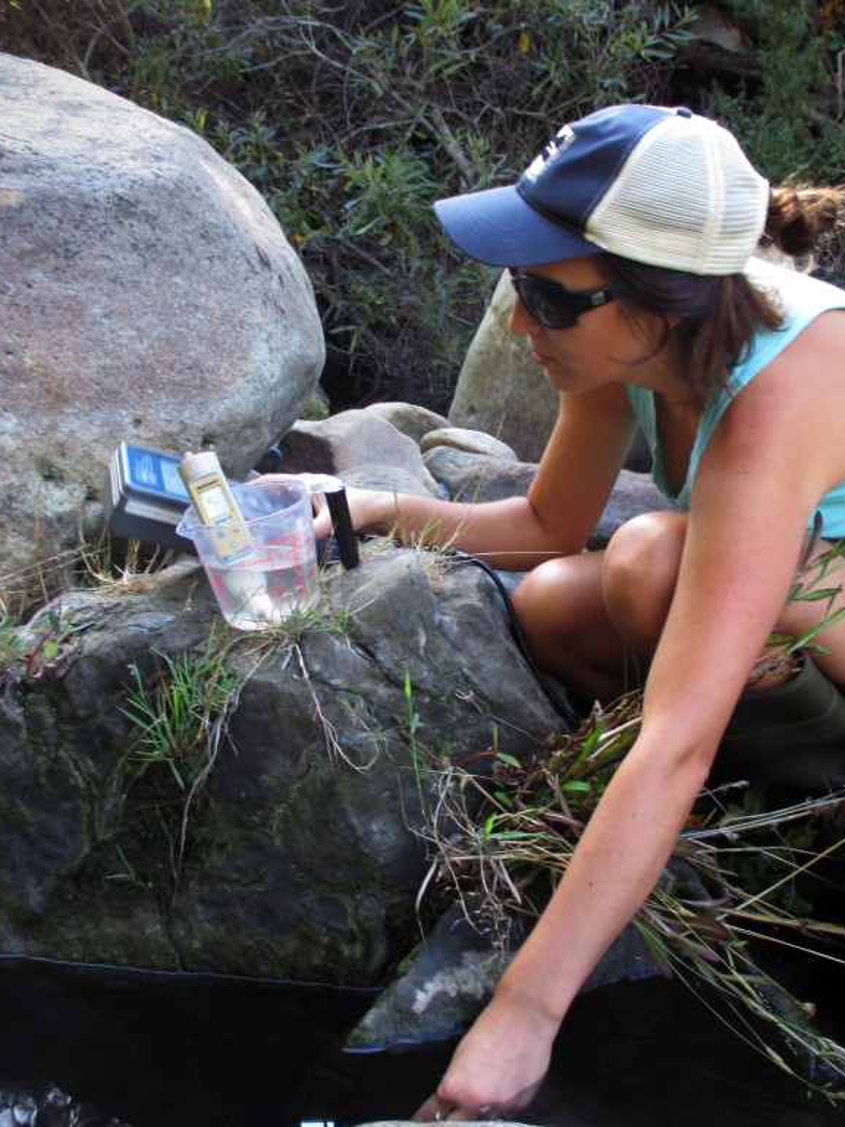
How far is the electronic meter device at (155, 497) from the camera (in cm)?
271.5
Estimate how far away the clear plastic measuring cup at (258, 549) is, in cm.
270.5
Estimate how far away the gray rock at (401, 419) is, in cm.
561.7
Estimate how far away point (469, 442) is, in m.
5.13
